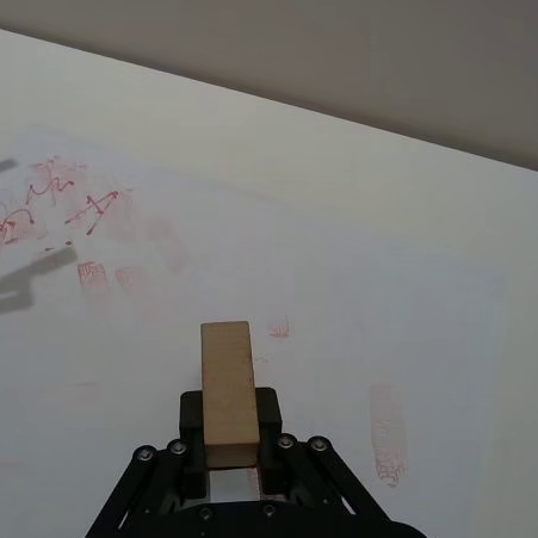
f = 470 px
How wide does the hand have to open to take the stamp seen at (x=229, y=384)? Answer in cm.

Around 1.8 centimeters, I'd say.

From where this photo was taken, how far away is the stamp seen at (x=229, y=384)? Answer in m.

Around 0.159 meters.

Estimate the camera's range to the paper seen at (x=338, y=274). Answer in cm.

It's roughly 21.6 centimeters from the lens.

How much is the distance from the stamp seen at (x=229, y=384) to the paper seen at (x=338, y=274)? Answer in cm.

My estimate is 8.6 centimeters.

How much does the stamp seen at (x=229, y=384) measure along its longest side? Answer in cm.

Around 5.0 centimeters long.

